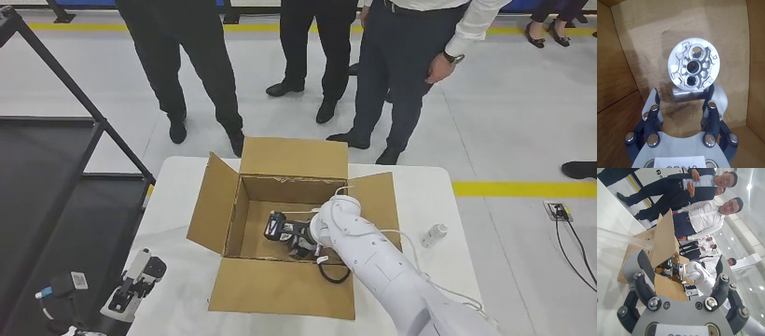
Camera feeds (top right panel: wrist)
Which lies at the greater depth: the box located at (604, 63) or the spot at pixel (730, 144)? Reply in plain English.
Ranking the box located at (604, 63) and the spot at pixel (730, 144) by depth, the farther comes out as the box located at (604, 63).
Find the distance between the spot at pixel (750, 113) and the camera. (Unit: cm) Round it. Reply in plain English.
In camera coordinates, the spot at pixel (750, 113) has a depth of 15 centimeters.
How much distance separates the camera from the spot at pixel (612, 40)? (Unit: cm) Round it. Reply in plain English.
Looking through the camera, the spot at pixel (612, 40) is about 11 centimeters away.
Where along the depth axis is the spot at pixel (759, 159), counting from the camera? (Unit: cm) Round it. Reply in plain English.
Measured from the camera, the spot at pixel (759, 159) is 10 centimeters away.
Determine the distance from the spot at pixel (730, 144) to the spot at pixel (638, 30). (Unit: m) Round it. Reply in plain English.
A string stretched from the spot at pixel (730, 144) to the spot at pixel (638, 30) would measure 0.18 meters.
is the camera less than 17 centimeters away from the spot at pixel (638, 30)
yes
